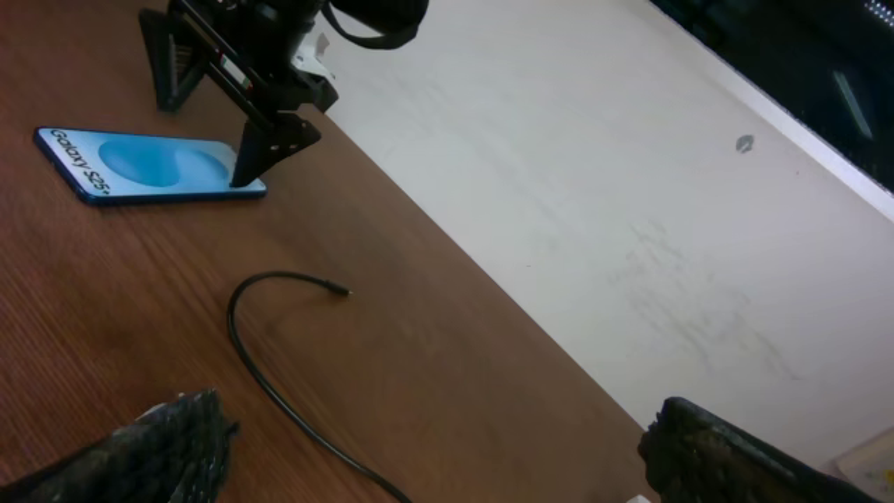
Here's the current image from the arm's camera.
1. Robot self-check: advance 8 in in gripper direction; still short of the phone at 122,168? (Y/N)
Y
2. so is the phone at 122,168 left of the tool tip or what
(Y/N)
Y
